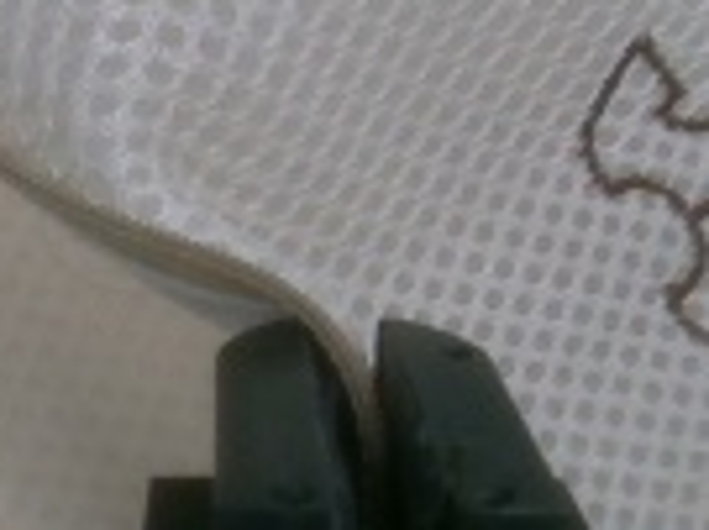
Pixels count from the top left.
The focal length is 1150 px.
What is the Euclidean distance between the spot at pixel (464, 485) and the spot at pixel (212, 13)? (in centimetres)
Around 8.7 cm.

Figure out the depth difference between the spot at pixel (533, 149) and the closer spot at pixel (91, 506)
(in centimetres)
Around 4.6 cm.

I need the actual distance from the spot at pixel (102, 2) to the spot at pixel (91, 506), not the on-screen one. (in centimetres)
Around 6.1 cm.

